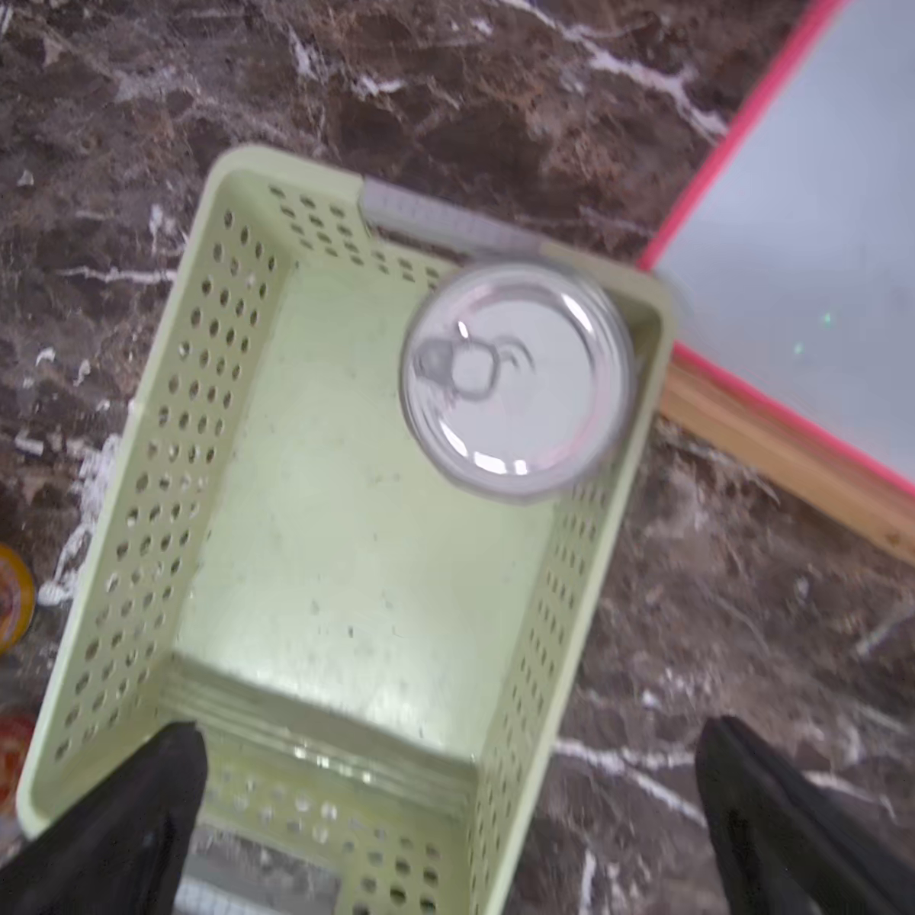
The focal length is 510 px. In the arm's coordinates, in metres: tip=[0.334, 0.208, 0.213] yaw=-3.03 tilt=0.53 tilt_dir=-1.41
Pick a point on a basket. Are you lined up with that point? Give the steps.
Basket: pixel (162, 443)
Where the gripper would land: (457, 577)
Gap right in the picture ≈ -0.141 m
Gap up in the picture ≈ 0.066 m
Picture right, in the arm's axes = (cos(yaw), sin(yaw)) = (cos(-3.03), sin(-3.03)) = (-0.994, -0.111)
Picture up, in the arm's axes = (-sin(yaw), cos(yaw)) = (0.111, -0.994)
Move = gap right * picture right + gap up * picture up = -0.141 * (-0.994, -0.111) + 0.066 * (0.111, -0.994) = (0.147, -0.050) m
Target = tip + move = (0.334, 0.208) + (0.147, -0.050) = (0.481, 0.158) m
Length of the move = sqrt(0.147^2 + (-0.050)^2) = 0.155 m
Lined up (within 0.02 m)? 0.155 >= 0.02, so no
